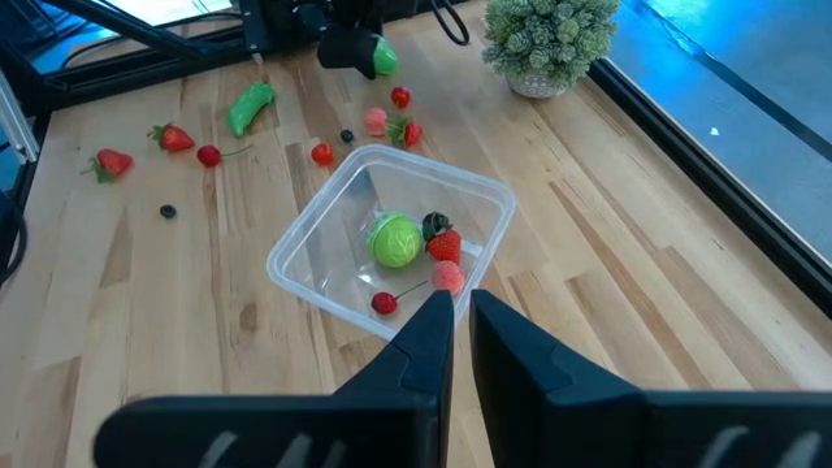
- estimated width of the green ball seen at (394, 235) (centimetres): 4.8
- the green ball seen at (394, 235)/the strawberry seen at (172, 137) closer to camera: green ball
